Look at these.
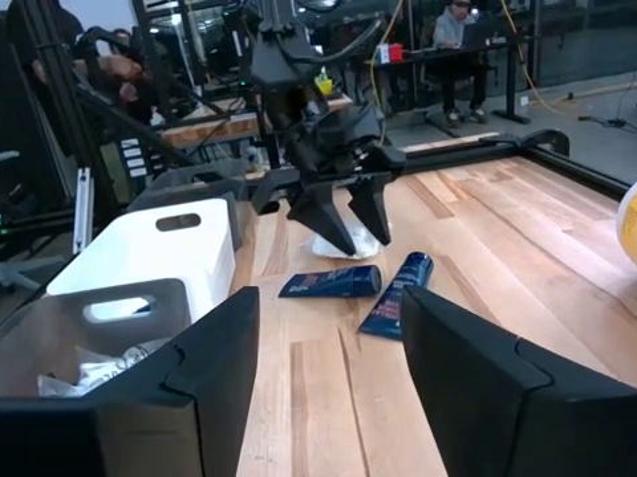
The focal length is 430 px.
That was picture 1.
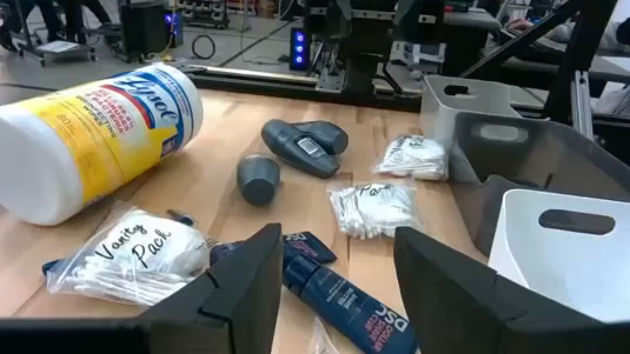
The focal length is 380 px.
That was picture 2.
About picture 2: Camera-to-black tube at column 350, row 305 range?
about 27 cm
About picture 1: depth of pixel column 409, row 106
about 410 cm
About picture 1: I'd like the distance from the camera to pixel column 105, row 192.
about 73 cm
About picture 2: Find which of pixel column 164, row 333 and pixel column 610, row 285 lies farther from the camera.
pixel column 610, row 285
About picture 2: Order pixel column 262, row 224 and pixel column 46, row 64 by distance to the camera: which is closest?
pixel column 262, row 224
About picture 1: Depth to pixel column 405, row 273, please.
about 41 cm
